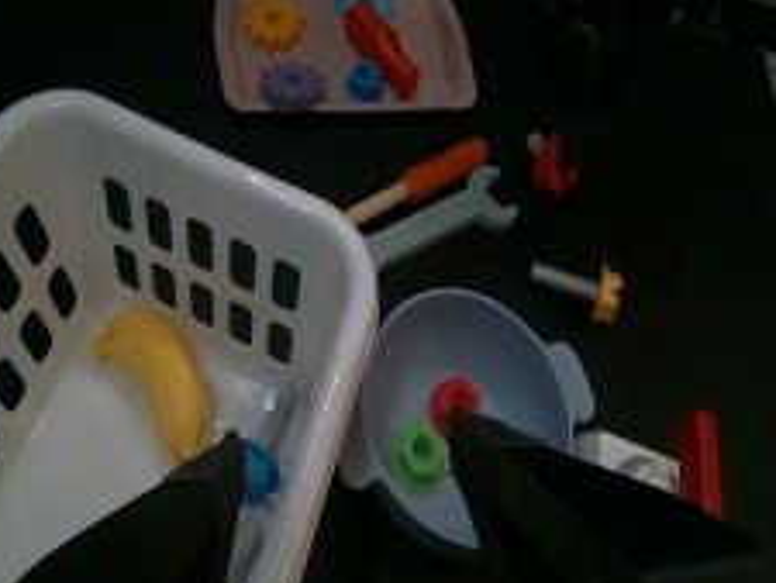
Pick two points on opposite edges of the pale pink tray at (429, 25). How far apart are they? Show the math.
True size: about 23.4 cm
Edge pixels: (215, 37), (463, 37)
Size in pixels = 463 - 215 = 248 px
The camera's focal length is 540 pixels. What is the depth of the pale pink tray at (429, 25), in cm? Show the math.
Distance = focal length * true size / size in pixels = 540 * 23.4 / 248 = 51.0 cm
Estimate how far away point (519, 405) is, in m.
0.358
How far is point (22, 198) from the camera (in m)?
0.282
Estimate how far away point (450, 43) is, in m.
0.520
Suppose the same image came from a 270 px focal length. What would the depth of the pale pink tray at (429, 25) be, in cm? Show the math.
Distance = focal length * true size / size in pixels = 270 * 23.4 / 248 = 25.5 cm
